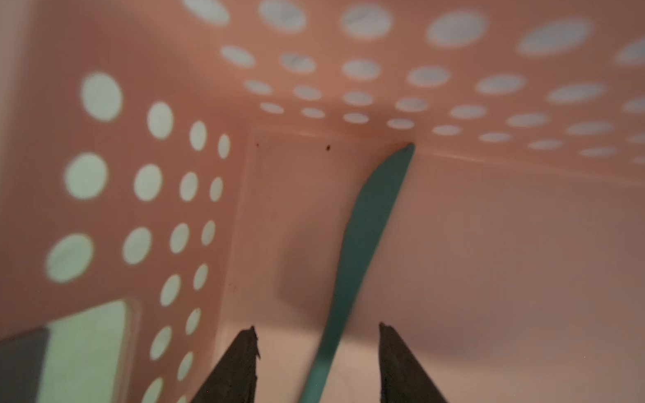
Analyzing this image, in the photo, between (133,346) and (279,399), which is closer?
(133,346)

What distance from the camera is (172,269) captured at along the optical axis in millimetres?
80

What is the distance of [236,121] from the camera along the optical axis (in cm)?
9.3

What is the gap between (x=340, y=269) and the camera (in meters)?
0.109

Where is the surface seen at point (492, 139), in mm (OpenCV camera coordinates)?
(50, -17, 82)

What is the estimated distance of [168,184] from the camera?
7.1 cm

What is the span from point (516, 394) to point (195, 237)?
122 mm

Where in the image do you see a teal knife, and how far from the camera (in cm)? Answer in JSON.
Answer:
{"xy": [368, 219], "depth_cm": 10.7}

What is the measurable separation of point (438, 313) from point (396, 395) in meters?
0.036

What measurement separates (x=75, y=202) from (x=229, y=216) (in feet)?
0.185

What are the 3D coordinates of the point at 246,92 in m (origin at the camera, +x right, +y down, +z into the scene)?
(-0.021, -0.029, 0.076)

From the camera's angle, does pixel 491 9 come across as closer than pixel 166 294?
Yes

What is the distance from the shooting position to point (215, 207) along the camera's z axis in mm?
94

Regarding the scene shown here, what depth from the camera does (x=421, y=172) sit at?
0.103m

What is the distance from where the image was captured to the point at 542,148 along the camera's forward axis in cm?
8.5

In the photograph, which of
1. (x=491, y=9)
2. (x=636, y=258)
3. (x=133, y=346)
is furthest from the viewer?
(x=636, y=258)

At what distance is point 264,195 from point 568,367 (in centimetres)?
12.3

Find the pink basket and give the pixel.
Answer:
(308, 52)

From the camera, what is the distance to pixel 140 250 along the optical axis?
6.7 cm
